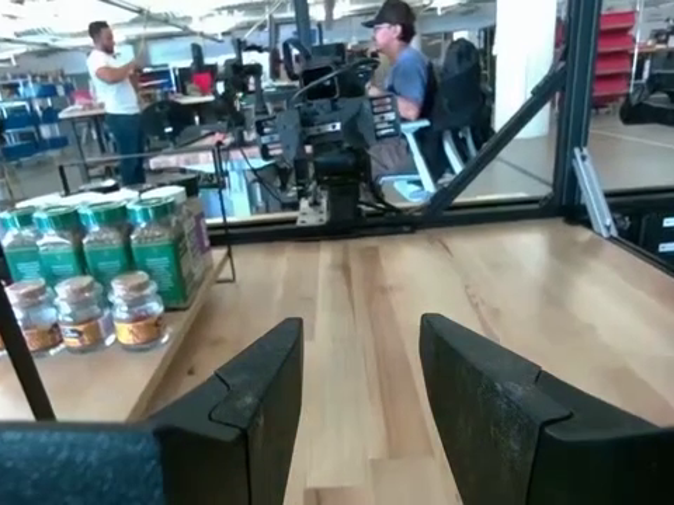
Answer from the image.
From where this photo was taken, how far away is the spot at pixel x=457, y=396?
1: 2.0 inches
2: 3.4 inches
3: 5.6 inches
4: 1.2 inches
2
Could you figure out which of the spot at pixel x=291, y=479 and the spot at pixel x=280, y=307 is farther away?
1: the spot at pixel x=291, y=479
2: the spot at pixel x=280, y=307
2
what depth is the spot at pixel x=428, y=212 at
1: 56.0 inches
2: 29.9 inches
2
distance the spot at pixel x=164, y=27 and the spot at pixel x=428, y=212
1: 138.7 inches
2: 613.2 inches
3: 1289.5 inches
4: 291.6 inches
1
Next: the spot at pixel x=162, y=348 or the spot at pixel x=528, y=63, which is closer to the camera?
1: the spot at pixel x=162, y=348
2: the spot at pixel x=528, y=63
1
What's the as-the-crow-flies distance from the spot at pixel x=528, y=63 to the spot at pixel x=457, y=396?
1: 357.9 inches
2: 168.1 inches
2
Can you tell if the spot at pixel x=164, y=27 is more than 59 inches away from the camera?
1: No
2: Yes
2
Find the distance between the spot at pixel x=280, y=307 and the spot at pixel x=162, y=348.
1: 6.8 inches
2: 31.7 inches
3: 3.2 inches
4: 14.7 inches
1
